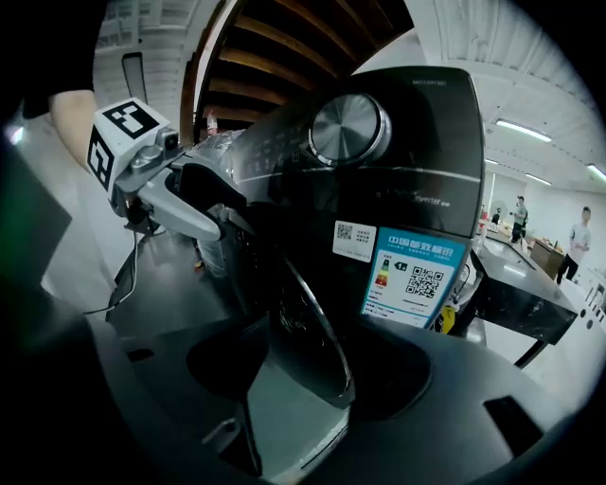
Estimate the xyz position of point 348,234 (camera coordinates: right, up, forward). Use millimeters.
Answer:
(40, 9, 131)

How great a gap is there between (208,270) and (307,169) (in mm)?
1164

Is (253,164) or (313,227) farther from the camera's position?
(253,164)

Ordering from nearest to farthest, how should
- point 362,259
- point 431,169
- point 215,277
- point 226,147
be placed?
1. point 431,169
2. point 362,259
3. point 226,147
4. point 215,277

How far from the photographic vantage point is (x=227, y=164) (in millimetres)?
278

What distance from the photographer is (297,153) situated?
0.468ft

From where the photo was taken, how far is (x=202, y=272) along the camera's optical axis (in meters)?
1.212

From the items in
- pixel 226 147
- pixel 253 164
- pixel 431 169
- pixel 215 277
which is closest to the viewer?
pixel 431 169

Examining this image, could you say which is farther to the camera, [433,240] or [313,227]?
[313,227]

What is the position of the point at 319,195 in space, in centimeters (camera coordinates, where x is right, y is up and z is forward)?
(1.4, 4.9, 14.0)

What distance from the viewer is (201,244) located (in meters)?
0.907

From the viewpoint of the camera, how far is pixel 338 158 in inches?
4.11

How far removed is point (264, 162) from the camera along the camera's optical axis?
18.5cm

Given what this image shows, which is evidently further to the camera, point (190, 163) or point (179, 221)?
point (190, 163)

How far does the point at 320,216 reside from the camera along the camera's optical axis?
0.482 feet

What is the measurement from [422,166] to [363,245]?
8.0 cm

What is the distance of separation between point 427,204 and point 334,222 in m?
0.081

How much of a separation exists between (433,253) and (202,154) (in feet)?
3.199

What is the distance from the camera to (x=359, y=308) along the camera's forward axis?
5.69 inches

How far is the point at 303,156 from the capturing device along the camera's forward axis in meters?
0.139

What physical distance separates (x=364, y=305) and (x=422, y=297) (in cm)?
5.9

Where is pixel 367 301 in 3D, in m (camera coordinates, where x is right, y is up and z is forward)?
(0.064, -0.060, 0.135)
